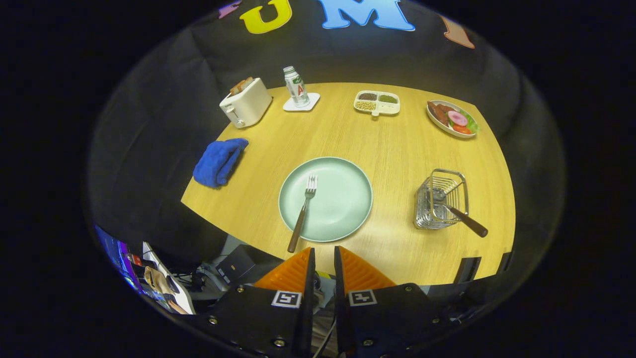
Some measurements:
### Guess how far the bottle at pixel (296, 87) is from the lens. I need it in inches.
18.8 in.

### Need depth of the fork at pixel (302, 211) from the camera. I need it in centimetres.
32.9 cm.

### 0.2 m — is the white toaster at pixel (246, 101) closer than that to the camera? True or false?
False.

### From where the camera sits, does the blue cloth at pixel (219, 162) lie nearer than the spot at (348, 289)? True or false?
False.

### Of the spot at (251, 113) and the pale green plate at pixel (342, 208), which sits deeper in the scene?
The spot at (251, 113).

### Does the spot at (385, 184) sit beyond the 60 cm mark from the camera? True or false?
False.

